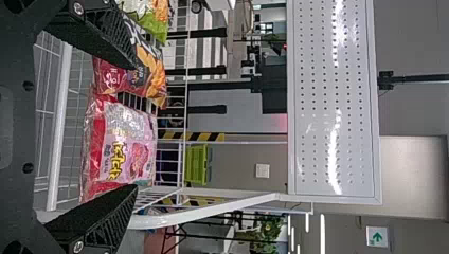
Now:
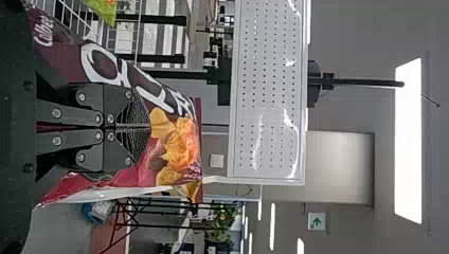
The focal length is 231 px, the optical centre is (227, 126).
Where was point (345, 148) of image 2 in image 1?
[409, 154]
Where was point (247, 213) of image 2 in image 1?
[293, 223]
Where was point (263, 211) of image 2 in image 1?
[310, 222]
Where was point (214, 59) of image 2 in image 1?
[252, 67]
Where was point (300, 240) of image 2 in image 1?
out of view
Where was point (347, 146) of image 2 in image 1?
[411, 152]
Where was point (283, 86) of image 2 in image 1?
[347, 90]
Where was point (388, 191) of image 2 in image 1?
out of view
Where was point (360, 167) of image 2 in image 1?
[430, 176]
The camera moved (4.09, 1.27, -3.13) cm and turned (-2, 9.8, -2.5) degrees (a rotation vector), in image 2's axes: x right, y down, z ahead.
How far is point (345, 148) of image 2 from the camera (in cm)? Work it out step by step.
Same point in image 1: (409, 154)
Lens distortion: small
Without the rotation = (409, 154) rotated by (2, -9.8, 2.5) degrees = (351, 150)
Shift in x = 351 - 345 = 6 px, too small to triangulate
Estimated depth: about 223.3 cm
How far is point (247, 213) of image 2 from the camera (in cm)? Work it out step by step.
Same point in image 1: (293, 223)
Lens distortion: small
Without the rotation = (293, 223) rotated by (2, -9.8, 2.5) degrees = (247, 213)
Shift in x = 247 - 247 = 0 px, too small to triangulate
Estimated depth: about 337.9 cm
